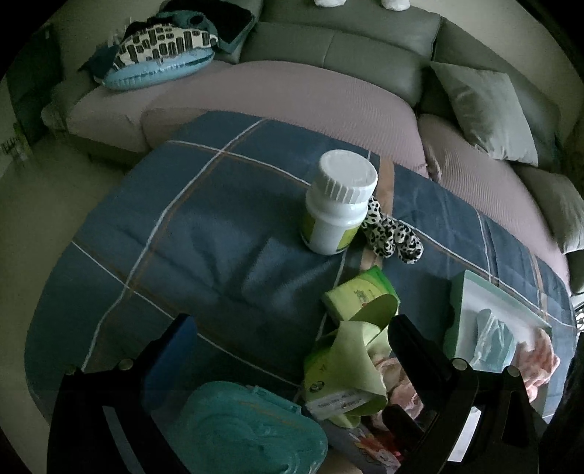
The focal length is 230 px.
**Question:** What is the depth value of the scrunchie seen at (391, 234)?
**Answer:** 204 mm

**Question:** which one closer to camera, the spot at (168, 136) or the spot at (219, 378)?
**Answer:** the spot at (219, 378)

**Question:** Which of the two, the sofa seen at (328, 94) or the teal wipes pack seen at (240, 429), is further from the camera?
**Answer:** the sofa

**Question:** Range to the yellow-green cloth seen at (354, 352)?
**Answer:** 111 mm

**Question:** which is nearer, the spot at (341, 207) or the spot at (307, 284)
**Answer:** the spot at (341, 207)

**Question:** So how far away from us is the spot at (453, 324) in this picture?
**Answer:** 181 mm

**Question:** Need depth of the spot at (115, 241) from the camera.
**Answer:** 204 mm

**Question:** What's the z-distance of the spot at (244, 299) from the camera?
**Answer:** 196 mm

